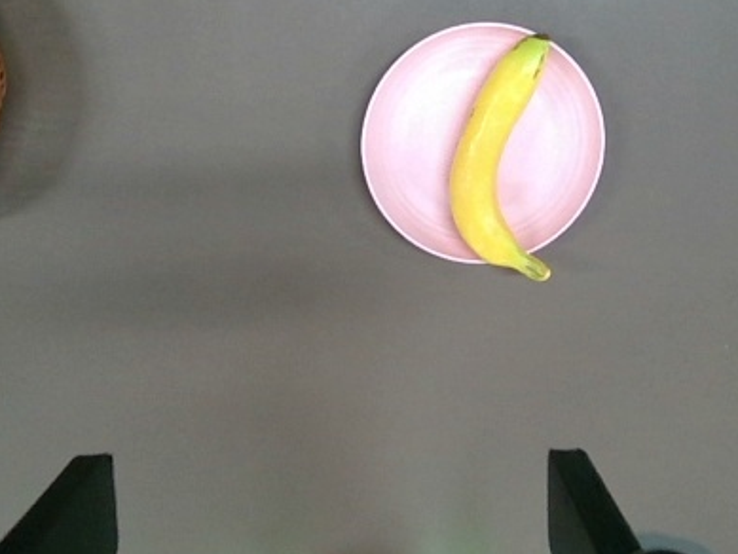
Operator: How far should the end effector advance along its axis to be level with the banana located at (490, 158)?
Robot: 0.435 metres
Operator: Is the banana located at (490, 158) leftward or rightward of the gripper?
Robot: Right
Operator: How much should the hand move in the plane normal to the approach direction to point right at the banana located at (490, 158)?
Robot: Right by 0.104 metres and up by 0.040 metres
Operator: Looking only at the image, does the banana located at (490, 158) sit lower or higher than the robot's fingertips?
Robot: Higher
